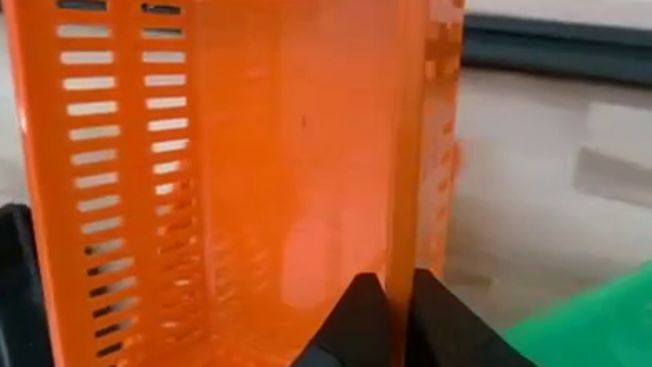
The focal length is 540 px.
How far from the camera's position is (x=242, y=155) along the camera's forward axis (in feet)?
0.58

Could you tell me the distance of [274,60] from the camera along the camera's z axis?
167 millimetres

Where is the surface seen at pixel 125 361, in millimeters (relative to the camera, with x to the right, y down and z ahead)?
(-61, 54, 163)

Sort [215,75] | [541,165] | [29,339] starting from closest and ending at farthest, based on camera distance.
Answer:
1. [215,75]
2. [541,165]
3. [29,339]

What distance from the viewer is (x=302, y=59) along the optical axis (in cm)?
16.4

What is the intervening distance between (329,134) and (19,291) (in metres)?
0.27

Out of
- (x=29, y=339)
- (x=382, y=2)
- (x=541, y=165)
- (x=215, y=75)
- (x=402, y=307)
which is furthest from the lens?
(x=29, y=339)

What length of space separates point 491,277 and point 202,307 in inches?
5.26

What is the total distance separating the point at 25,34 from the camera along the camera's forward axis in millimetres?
133

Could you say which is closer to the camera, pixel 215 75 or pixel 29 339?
pixel 215 75

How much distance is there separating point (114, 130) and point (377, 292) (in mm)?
100

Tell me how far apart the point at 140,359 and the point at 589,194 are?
19.4cm

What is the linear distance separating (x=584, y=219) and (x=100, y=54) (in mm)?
203

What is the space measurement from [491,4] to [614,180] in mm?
96

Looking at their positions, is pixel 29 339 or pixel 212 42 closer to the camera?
pixel 212 42

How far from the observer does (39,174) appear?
13.8cm

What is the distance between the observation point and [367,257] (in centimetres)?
16.7

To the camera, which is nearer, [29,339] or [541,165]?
[541,165]

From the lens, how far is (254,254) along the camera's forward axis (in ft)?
0.59

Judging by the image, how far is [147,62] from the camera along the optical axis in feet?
0.54

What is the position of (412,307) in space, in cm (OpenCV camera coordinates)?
(1.4, 2.0, 8.7)

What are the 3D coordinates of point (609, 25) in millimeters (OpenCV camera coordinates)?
(121, -67, 233)

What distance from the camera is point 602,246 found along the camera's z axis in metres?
0.23
